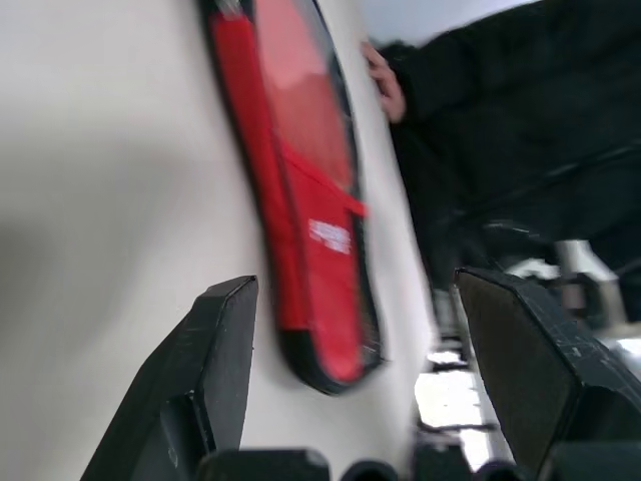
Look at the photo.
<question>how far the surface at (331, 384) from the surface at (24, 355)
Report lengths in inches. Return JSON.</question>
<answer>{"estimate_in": 5.4}</answer>
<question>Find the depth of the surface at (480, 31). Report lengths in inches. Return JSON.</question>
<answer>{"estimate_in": 31.7}</answer>
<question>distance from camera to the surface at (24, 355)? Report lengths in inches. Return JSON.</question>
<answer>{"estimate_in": 3.2}</answer>
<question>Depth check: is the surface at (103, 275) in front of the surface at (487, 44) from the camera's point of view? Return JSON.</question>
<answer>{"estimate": true}</answer>
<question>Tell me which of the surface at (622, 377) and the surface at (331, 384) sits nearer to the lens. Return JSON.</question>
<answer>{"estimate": "surface at (622, 377)"}</answer>
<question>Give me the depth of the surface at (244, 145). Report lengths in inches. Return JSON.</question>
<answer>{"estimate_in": 7.4}</answer>
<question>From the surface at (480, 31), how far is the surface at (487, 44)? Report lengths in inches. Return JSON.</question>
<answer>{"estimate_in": 1.3}</answer>
